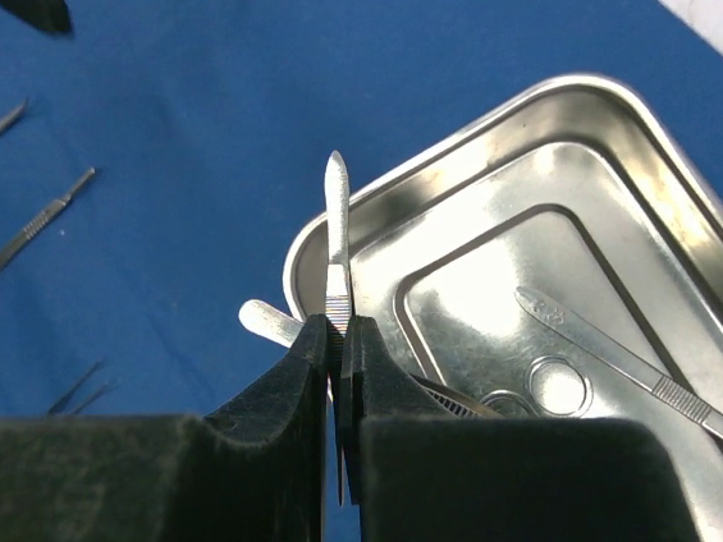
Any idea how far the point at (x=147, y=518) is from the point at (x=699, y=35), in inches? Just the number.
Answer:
11.1
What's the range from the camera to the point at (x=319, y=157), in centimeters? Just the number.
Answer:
27.0
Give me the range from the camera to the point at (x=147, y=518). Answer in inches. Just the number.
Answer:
1.2
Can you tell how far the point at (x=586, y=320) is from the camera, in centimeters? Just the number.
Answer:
21.8
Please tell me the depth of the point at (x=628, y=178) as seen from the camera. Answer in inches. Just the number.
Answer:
8.6
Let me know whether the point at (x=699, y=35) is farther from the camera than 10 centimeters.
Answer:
Yes.
